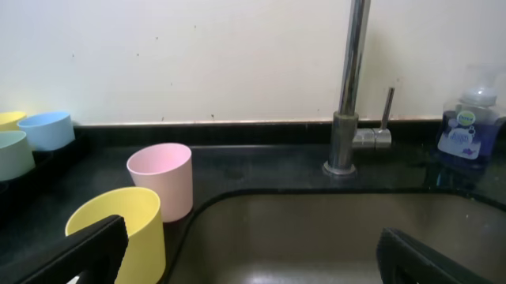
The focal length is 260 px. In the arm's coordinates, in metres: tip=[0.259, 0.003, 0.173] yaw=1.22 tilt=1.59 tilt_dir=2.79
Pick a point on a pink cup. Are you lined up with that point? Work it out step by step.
Pink cup: at (161, 181)
Where the gripper would land if lowered straight down: below the image
Gap right in the image ≈ -0.110 m
Gap up in the image ≈ 0.165 m
Image right, in the arm's axes = (cos(yaw), sin(yaw)) = (cos(1.22), sin(1.22)) = (0.344, 0.939)
Image up, in the arm's axes = (-sin(yaw), cos(yaw)) = (-0.939, 0.344)
Move = gap right · image right + gap up · image up = -0.110 · (0.344, 0.939) + 0.165 · (-0.939, 0.344) = (-0.193, -0.047) m
Target = tip + move = (0.259, 0.003) + (-0.193, -0.047) = (0.066, -0.044) m
Length of the move = √((-0.193)² + (-0.047)²) = 0.199 m
Lined up (within 0.02 m)? 0.199 ≥ 0.02, so no
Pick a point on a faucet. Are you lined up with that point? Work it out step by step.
Faucet: at (347, 87)
Where the gripper would land if lowered straight down: below the image
Gap right in the image ≈ 0.127 m
Gap up in the image ≈ 0.288 m
Image right, in the arm's axes = (cos(yaw), sin(yaw)) = (cos(1.22), sin(1.22)) = (0.344, 0.939)
Image up, in the arm's axes = (-sin(yaw), cos(yaw)) = (-0.939, 0.344)
Move = gap right · image right + gap up · image up = 0.127 · (0.344, 0.939) + 0.288 · (-0.939, 0.344) = (-0.227, 0.218) m
Target = tip + move = (0.259, 0.003) + (-0.227, 0.218) = (0.032, 0.221) m
Length of the move = √((-0.227)² + 0.218²) = 0.315 m
Lined up (within 0.02 m)? 0.315 ≥ 0.02, so no
